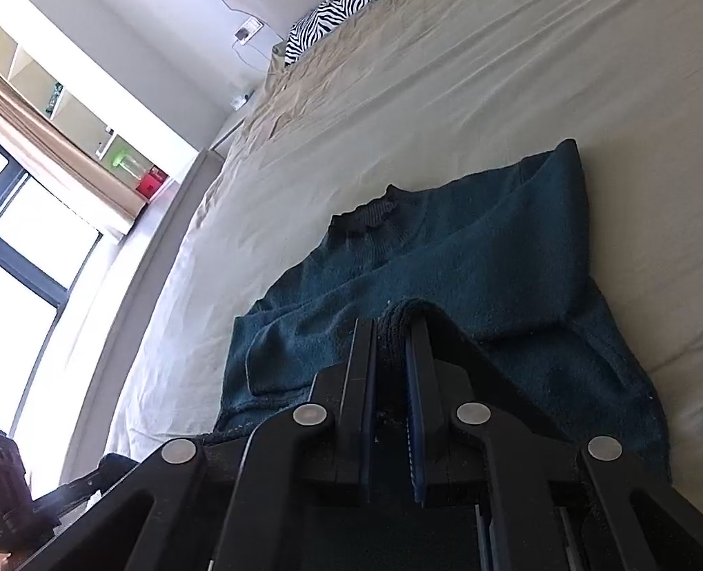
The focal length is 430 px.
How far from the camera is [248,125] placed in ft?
4.918

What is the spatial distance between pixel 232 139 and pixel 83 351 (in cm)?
145.6

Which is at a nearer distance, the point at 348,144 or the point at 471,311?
the point at 471,311

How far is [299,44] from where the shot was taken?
1629 millimetres

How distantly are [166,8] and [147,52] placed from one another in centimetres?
34.1

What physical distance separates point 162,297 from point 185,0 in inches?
78.94

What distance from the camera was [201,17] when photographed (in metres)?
2.102

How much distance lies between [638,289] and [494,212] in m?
0.169

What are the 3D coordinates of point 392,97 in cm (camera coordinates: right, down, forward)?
(7.2, -34.3, 73.1)

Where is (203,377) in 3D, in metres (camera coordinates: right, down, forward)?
(-0.239, 0.153, 0.657)

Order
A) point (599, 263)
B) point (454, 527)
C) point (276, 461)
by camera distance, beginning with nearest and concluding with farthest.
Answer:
point (276, 461) → point (454, 527) → point (599, 263)

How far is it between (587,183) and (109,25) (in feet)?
9.665

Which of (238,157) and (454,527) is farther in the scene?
(238,157)

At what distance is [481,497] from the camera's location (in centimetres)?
6.8

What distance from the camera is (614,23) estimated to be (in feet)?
1.304

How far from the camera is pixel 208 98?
2598 mm

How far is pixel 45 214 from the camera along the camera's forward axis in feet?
8.793

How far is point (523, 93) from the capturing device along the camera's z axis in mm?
469

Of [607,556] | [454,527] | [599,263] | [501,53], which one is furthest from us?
[501,53]

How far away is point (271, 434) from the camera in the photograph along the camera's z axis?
0.257 feet

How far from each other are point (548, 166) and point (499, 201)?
0.196ft

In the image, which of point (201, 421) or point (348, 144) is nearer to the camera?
point (201, 421)

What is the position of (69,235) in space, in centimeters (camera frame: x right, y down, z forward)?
(-221.8, -29.9, 281.6)
